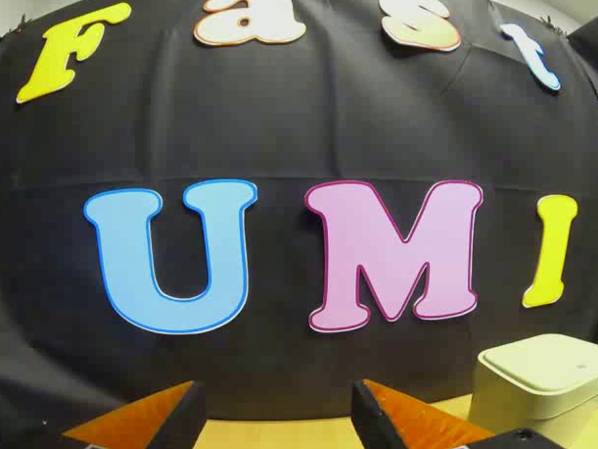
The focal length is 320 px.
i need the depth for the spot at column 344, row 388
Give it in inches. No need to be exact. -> 22 in.
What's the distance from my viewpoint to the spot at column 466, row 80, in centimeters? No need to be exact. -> 58 cm.
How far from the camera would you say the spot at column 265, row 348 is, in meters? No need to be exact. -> 0.54 m.
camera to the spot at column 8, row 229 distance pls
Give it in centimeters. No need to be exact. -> 47 cm.
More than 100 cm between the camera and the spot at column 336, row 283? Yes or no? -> No.
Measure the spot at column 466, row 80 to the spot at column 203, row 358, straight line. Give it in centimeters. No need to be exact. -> 88 cm.
